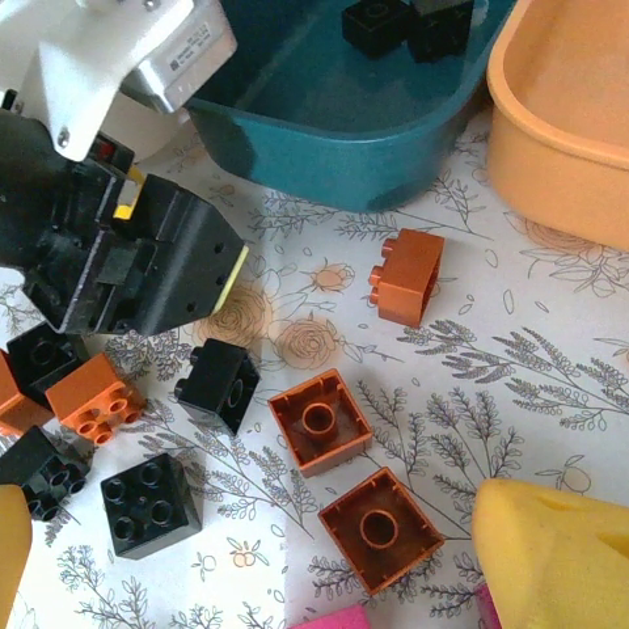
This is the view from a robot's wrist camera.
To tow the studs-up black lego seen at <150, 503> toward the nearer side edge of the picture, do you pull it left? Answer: Yes.
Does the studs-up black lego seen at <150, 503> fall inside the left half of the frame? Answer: Yes.
